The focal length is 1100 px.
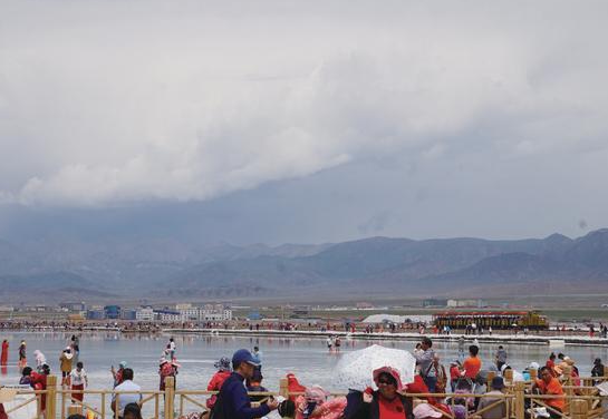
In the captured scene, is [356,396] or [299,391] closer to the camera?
[356,396]

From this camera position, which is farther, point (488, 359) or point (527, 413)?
point (488, 359)

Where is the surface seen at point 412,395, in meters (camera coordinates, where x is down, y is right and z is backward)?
(1.93, 1.12, -11.46)

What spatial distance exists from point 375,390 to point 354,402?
0.75 feet

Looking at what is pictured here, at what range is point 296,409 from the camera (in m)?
12.0

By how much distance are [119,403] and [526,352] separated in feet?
194

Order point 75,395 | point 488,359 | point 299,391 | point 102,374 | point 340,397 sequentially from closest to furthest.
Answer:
point 340,397
point 299,391
point 75,395
point 102,374
point 488,359

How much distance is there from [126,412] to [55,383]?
6.26m

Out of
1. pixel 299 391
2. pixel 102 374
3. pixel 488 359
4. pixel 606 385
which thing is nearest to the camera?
pixel 606 385

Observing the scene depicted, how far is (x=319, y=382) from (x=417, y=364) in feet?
79.2

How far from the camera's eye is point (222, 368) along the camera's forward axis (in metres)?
17.2

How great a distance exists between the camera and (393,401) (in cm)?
1001

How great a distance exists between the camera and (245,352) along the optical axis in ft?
34.7

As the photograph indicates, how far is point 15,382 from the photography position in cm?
3898

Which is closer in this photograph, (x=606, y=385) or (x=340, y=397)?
(x=606, y=385)

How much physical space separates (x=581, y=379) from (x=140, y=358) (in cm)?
5165

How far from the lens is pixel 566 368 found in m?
22.5

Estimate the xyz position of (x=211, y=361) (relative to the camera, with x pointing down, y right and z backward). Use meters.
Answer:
(8.71, -5.29, -63.06)

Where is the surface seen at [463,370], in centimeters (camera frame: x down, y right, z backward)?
(311, 308, -2132)

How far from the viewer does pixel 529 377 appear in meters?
23.1

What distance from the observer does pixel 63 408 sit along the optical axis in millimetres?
19466

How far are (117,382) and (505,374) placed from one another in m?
7.56

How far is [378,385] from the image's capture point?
9928 mm
